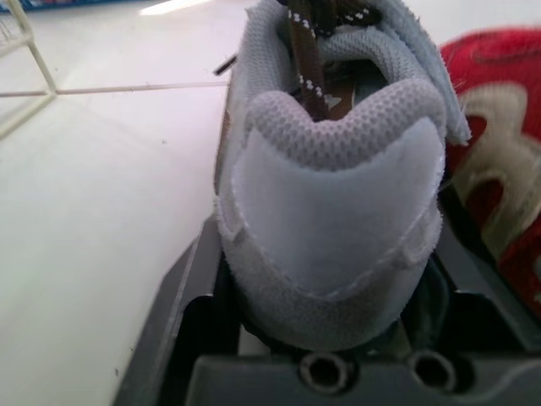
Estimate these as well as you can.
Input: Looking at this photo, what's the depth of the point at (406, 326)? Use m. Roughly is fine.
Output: About 0.07m from the camera.
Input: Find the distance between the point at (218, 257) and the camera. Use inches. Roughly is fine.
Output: 3in or so.
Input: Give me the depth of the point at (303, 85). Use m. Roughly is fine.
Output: Roughly 0.07m from the viewpoint.
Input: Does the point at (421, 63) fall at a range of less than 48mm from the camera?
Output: no
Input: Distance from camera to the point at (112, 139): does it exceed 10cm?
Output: yes
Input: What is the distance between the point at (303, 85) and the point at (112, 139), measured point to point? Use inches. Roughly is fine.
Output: I'd say 6in.
